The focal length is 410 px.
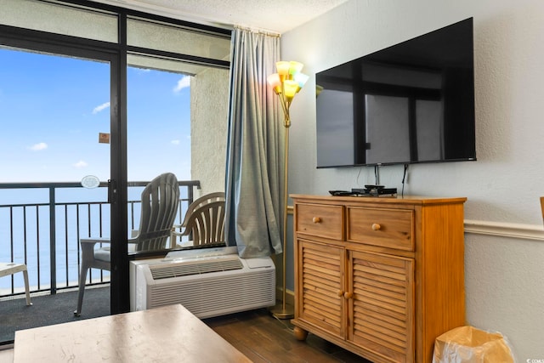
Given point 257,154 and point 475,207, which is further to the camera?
point 257,154

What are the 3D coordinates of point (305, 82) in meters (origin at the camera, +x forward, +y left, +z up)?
(3.15, -0.26, 0.76)

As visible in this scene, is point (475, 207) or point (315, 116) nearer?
point (475, 207)

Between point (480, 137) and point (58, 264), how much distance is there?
2791mm

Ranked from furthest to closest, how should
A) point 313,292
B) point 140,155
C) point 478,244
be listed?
1. point 140,155
2. point 313,292
3. point 478,244

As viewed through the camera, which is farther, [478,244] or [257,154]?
[257,154]

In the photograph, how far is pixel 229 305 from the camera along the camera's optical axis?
3.07m

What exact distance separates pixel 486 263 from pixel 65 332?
77.7 inches

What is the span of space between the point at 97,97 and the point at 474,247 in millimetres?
2622

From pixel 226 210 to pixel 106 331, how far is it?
69.0 inches

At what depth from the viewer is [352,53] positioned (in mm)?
2889

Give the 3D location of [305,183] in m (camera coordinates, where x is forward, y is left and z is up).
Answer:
(3.37, -0.28, -0.01)

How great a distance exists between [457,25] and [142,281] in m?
2.48

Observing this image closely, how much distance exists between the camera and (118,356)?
4.62 ft

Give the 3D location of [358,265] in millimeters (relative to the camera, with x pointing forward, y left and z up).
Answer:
(2266, -478, -466)

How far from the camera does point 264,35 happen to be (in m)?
3.51

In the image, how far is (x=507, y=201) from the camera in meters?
1.99

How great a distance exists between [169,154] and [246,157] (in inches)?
23.9

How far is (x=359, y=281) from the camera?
2.25 m

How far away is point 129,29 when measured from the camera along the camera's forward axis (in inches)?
121

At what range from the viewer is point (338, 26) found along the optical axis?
118 inches

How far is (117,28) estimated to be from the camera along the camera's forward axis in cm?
301

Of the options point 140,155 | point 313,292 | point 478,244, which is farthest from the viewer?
point 140,155
